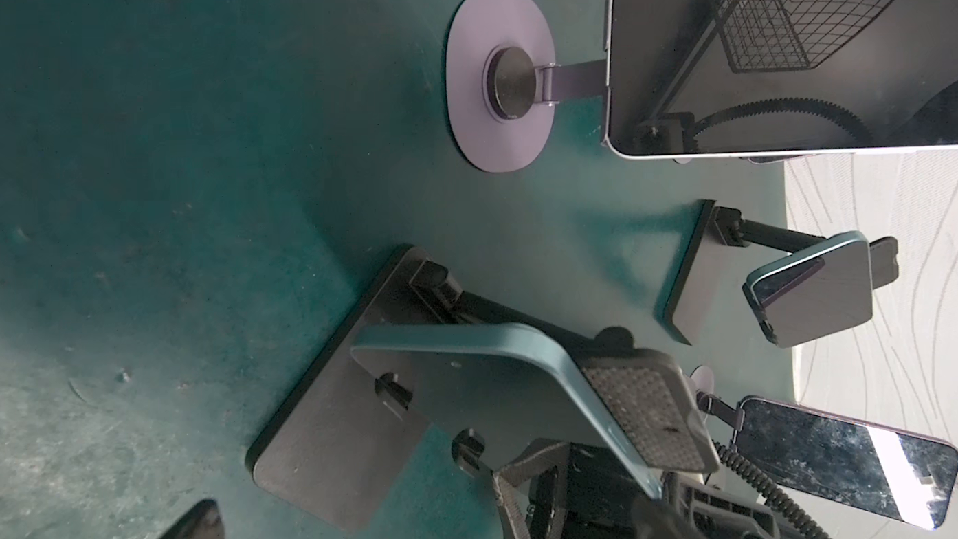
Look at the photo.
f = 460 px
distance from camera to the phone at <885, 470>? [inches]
14.9 in
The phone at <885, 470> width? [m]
0.069 m
